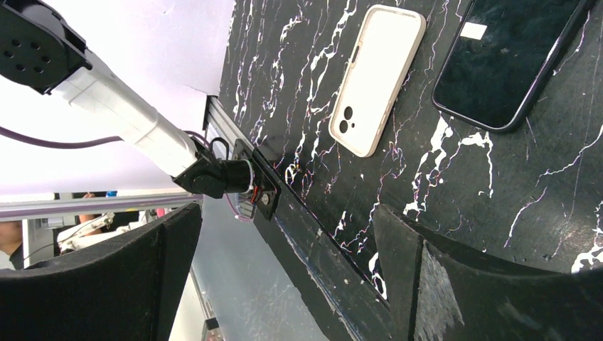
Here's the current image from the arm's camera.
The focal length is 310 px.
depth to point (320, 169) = 16.6 inches
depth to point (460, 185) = 10.2 inches
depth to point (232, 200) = 26.9 inches
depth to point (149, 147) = 17.0 inches
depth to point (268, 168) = 21.4 inches
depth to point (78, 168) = 28.7 inches
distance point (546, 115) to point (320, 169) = 10.2 inches
